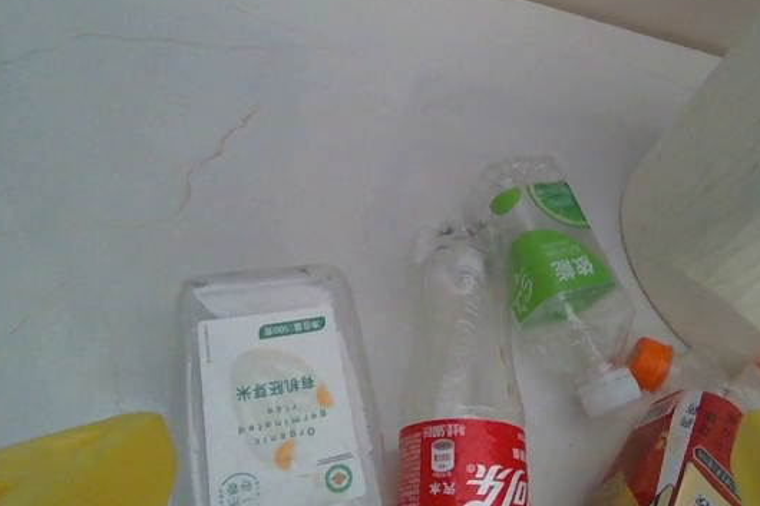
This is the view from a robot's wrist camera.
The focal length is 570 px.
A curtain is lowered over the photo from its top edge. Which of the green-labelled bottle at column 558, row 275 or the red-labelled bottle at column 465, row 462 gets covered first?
the green-labelled bottle

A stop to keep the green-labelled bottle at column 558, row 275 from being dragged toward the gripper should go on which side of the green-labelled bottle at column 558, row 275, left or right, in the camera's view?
left

